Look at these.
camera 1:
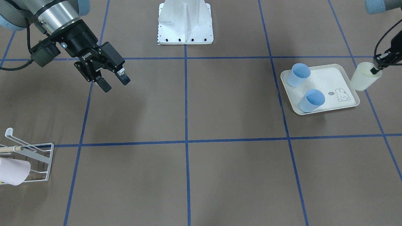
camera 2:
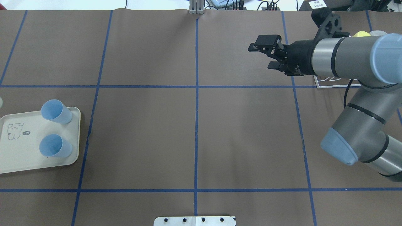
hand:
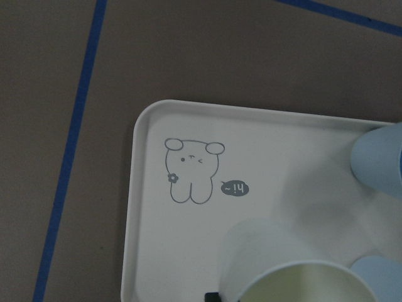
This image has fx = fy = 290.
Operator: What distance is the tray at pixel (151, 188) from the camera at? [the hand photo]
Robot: 29.7 centimeters.
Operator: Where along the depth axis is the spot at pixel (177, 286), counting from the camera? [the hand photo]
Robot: 29.8 centimeters.
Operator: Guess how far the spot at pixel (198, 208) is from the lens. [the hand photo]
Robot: 30.2 centimeters.
